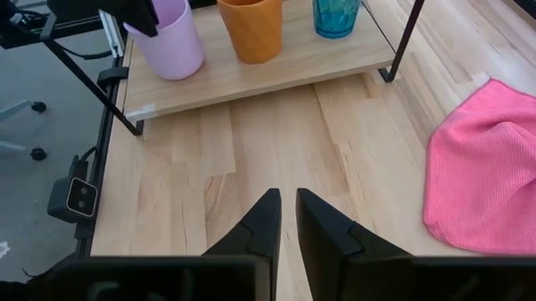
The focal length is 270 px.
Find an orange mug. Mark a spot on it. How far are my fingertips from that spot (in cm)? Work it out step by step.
Where the fingertips would meet: at (291, 199), depth ~ 10.9 cm
Orange mug: at (252, 17), depth ~ 33.3 cm
Ahead = object depth - fingertip depth = 33.3 - 10.9 = 22.4 cm
Right of the fingertips ~ -2.7 cm
Down from the fingertips ~ -18.6 cm
Total distance = sqrt(ahead**2 + right**2 + down**2) = sqrt(22.4**2 + (-2.7)**2 + (-18.6)**2) = 29.2 cm
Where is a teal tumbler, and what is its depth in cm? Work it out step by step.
Location: (328, 17)
Edge pixels: (314, 19), (355, 19)
Apparent span = 355 - 314 = 41 px
Real span ~ 5.9 cm
Distance = focal length * real span / apparent span = 270 * 5.9 / 41 = 38.9 cm
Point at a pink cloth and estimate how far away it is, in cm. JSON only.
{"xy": [481, 168], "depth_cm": 31.8}
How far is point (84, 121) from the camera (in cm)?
158.7
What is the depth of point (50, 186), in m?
1.388
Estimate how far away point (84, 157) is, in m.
0.382
